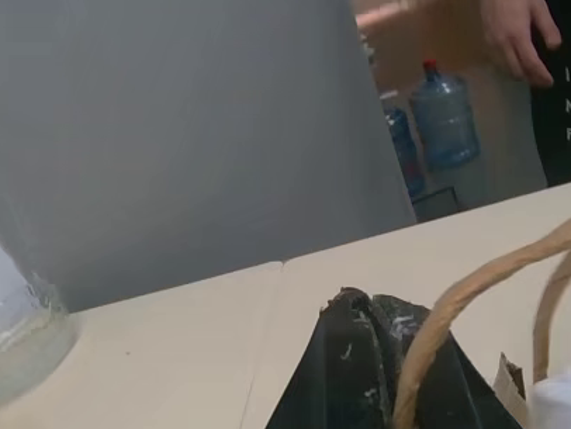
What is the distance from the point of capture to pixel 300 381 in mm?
69

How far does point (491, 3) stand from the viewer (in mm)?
700

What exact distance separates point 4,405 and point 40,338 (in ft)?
0.252

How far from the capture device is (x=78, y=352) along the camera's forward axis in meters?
0.627

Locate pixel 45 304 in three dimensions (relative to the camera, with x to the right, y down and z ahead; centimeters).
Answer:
(-27.4, 10.4, 64.7)

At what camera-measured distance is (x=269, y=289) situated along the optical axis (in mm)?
586

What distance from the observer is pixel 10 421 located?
54.8cm

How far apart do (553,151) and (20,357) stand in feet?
2.568

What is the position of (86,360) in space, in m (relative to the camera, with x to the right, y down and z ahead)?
(-0.213, 0.158, 0.598)

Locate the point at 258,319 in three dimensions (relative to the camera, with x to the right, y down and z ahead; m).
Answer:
(-0.026, 0.103, 0.539)

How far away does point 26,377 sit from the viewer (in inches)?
23.07

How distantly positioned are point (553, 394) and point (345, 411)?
0.044 metres

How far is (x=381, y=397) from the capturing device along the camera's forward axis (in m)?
0.063

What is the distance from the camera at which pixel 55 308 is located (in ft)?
2.104

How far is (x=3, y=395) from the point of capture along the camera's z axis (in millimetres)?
579
